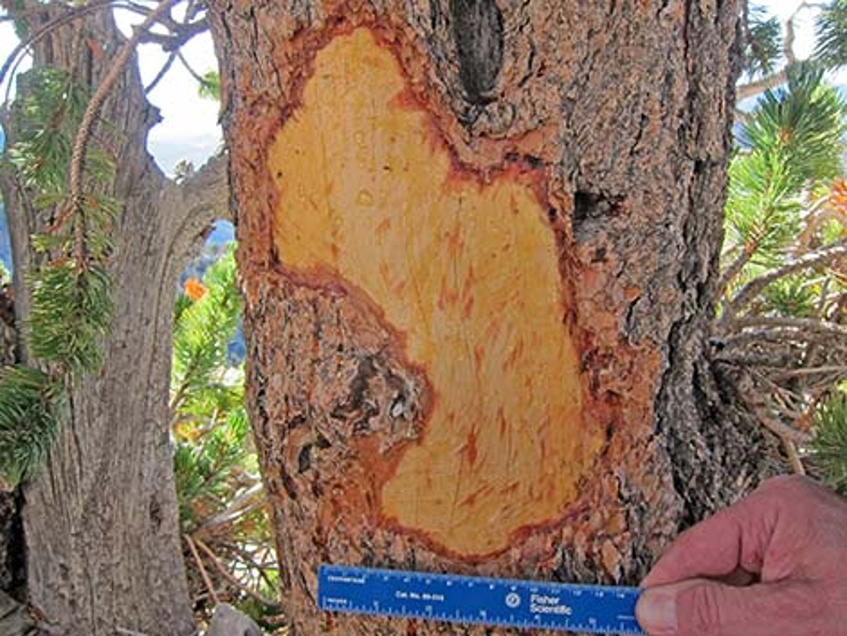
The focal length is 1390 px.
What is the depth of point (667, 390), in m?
0.67
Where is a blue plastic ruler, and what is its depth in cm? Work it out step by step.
Pixel: (476, 599)
Edges: (318, 588), (631, 613)
Apparent size = √((631 - 318)² + (613 - 588)²) = 314 px
Physical size ≈ 15.1 cm
Distance = focal length · physical size / apparent size = 1390 · 15.1 / 314 = 66.8 cm
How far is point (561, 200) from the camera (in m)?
0.64
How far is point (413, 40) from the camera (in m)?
0.63
